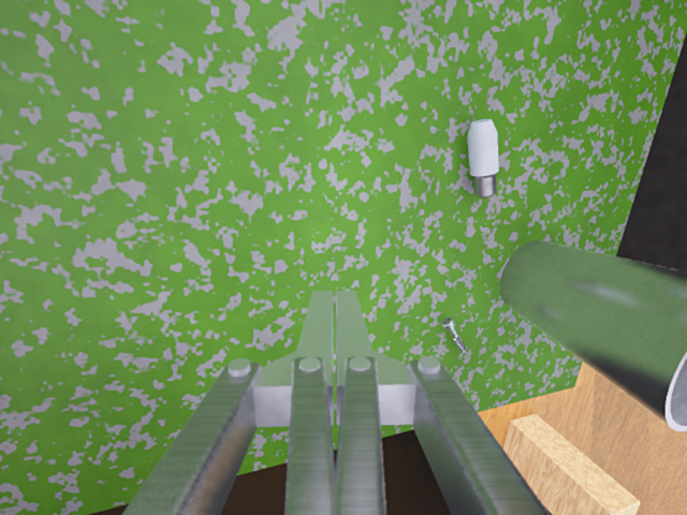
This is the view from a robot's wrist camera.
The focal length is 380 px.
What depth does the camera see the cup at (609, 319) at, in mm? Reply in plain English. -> The cup at (609, 319) appears at a camera distance of 184 mm.
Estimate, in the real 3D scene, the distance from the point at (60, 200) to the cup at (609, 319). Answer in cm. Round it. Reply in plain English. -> The direct distance between the point at (60, 200) and the cup at (609, 319) works out to 25 cm.
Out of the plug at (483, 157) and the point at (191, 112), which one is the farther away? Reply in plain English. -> Ranking the plug at (483, 157) and the point at (191, 112) by depth, the farther comes out as the plug at (483, 157).
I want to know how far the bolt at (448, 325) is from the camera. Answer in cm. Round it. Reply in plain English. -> The camera sees the bolt at (448, 325) at a depth of 24 cm.
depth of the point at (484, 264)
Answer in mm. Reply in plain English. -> The distance from the camera to the point at (484, 264) is 247 mm.
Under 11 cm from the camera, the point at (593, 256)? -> no
